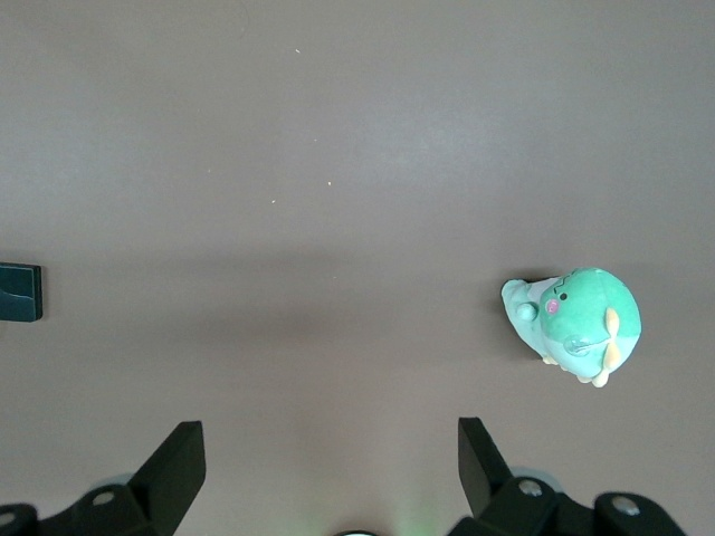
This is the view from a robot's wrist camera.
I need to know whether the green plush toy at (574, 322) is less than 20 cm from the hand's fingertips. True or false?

False

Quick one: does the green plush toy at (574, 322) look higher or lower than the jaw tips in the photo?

Higher

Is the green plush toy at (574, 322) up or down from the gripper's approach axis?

Down

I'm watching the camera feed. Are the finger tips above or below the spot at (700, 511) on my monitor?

Above

